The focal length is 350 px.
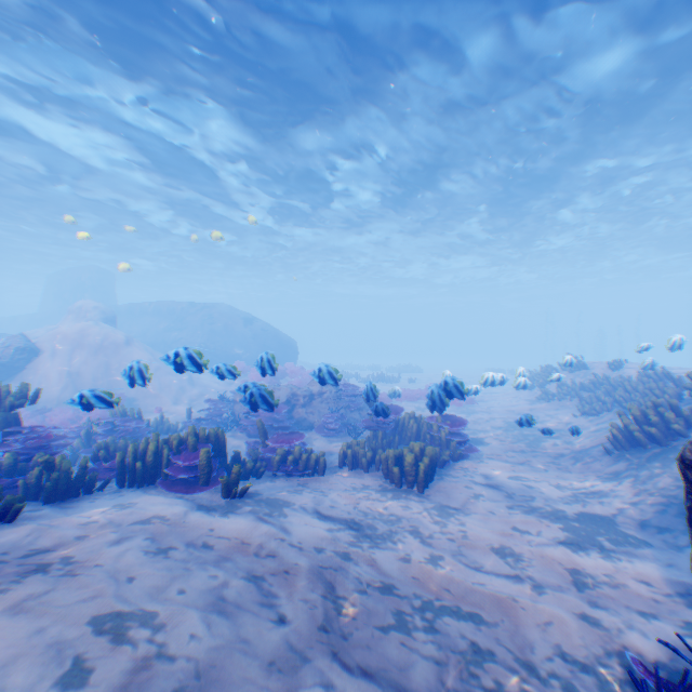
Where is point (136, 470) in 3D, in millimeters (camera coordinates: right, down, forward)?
(-3590, 2143, 5938)

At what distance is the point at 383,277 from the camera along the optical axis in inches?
1944

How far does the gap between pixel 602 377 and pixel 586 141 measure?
11.5m

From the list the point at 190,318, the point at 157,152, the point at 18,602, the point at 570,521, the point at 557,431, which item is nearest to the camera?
the point at 18,602

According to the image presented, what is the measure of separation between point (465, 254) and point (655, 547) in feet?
117

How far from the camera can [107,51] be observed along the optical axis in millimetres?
11508

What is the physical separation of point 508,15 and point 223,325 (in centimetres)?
2345

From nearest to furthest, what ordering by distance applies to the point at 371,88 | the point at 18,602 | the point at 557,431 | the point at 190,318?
the point at 18,602, the point at 557,431, the point at 371,88, the point at 190,318

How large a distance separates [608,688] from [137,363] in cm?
769

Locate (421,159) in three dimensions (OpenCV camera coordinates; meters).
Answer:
(3.95, -9.80, 18.17)

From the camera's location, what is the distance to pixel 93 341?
16.0 meters

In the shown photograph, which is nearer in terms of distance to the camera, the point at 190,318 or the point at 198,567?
the point at 198,567

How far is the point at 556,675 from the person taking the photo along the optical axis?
2986 mm

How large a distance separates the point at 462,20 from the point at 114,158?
1738 centimetres

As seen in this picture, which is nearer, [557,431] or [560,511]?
[560,511]

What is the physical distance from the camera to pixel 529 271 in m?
45.8

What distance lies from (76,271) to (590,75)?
43.4m

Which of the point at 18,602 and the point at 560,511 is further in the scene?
the point at 560,511

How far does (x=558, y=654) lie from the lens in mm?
3201

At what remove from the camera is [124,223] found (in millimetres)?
27625

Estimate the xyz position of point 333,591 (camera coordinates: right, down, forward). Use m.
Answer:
(-0.12, 2.38, 3.34)

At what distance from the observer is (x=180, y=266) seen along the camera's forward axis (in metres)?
42.7

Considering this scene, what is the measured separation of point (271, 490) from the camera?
6.35 m
